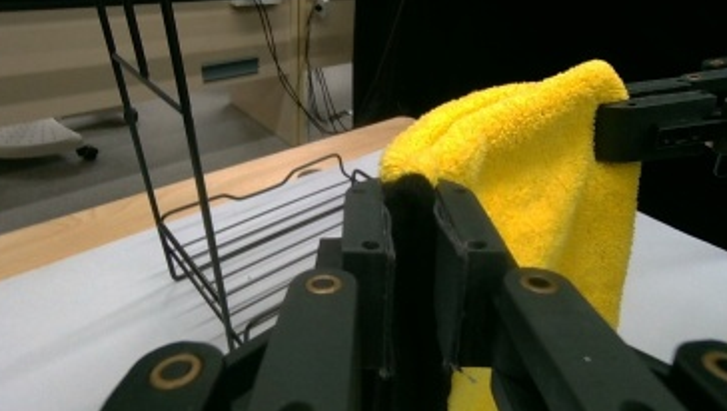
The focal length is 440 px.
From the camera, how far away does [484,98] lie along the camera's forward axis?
0.143m

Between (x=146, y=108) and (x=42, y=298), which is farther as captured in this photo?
(x=146, y=108)

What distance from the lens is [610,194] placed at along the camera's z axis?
0.175 metres

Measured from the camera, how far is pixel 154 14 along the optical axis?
4.123 ft

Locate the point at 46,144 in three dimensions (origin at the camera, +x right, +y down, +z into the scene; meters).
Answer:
(-1.129, -0.217, 1.522)

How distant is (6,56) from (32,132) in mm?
566

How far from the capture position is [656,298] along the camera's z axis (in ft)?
1.294

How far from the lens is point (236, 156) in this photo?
175.7 centimetres

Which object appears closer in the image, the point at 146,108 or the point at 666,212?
the point at 666,212

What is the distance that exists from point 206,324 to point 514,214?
26.7cm

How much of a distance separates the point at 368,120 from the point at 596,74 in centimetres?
158.3

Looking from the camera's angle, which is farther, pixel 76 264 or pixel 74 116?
pixel 74 116

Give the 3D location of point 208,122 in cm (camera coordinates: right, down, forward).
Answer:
(-71.3, -38.2, 197.9)

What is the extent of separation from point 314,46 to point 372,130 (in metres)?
1.117

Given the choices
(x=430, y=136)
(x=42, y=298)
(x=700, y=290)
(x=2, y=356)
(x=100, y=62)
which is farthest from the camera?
(x=100, y=62)

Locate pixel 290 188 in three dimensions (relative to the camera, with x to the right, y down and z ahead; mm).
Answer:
(-84, -20, 496)

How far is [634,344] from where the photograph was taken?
35.0 cm

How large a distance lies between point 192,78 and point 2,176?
78.0 cm

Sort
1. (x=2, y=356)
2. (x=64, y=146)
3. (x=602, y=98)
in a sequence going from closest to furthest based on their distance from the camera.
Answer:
(x=602, y=98), (x=2, y=356), (x=64, y=146)

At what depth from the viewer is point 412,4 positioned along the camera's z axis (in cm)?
140.6

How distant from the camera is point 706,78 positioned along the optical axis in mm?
177

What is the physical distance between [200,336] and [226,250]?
0.097 meters

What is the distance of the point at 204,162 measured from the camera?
66.69 inches
